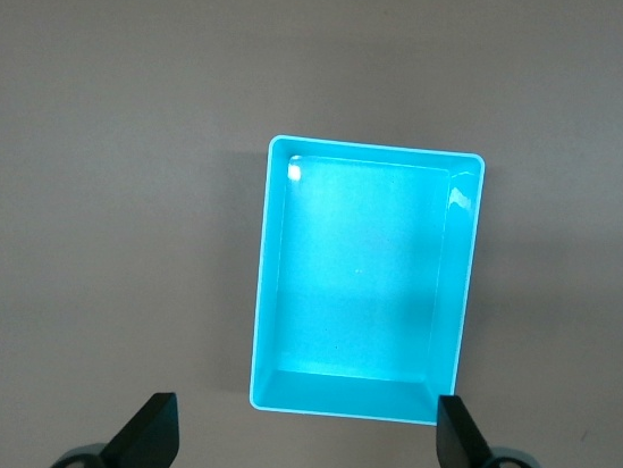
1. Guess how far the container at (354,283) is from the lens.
around 60.1 centimeters
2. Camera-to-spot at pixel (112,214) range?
around 60.7 centimeters
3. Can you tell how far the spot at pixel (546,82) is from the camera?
around 56.9 centimeters
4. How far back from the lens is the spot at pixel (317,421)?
around 62.0 centimeters
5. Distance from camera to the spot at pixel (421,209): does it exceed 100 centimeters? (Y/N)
N
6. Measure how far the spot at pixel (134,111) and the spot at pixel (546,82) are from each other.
around 54.4 centimeters
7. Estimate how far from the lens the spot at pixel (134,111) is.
around 59.5 centimeters
